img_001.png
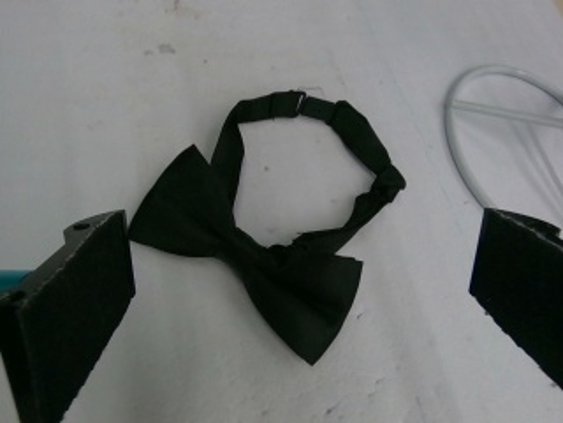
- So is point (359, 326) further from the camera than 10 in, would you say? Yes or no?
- no
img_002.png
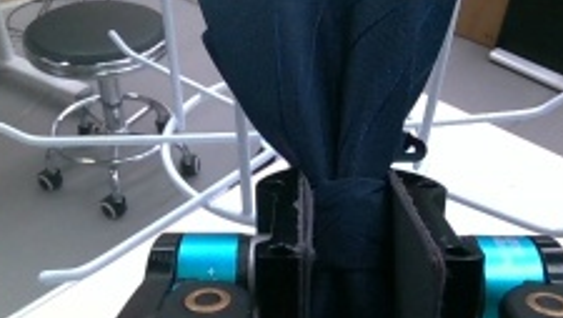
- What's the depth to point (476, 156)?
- roughly 22.2 in
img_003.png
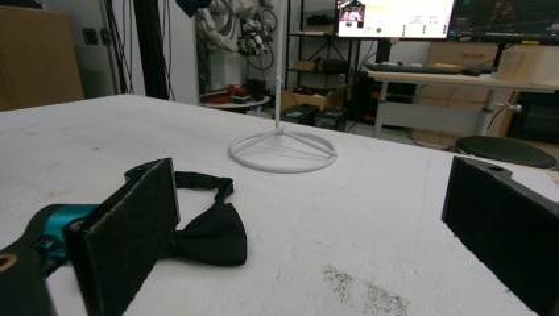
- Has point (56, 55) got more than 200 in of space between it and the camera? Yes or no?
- no
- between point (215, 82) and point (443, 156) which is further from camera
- point (215, 82)
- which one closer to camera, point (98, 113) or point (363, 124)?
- point (98, 113)
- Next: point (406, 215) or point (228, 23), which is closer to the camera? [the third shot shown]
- point (406, 215)
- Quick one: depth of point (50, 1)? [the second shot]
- roughly 93.5 in
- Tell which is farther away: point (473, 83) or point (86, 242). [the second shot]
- point (473, 83)
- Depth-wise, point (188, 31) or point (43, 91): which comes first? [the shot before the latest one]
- point (43, 91)
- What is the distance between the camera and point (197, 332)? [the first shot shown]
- roughly 6.1 in
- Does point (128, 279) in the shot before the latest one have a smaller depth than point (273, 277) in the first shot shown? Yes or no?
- no
